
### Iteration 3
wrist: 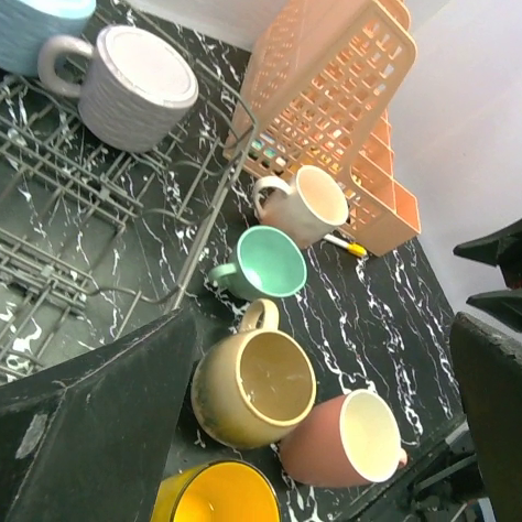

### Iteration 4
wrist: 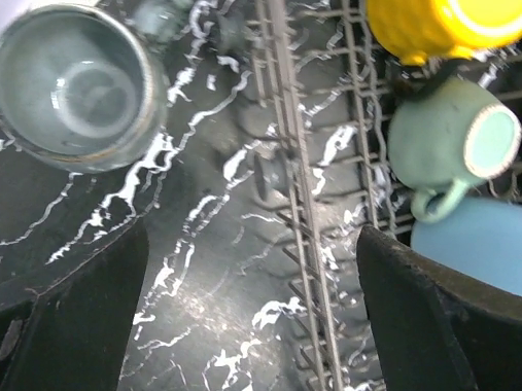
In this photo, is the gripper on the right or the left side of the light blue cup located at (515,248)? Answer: left
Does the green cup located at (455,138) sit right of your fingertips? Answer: yes
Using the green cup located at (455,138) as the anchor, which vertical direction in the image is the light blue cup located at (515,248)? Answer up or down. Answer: down
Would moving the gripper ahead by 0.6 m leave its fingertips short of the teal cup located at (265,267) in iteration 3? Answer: no
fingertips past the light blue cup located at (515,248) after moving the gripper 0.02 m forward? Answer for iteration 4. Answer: no
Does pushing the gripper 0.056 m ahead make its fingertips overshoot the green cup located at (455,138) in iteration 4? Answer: no
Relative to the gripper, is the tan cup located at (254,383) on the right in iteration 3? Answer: no
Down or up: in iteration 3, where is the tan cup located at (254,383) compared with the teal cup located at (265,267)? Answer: down
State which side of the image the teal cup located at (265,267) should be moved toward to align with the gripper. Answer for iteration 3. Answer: right
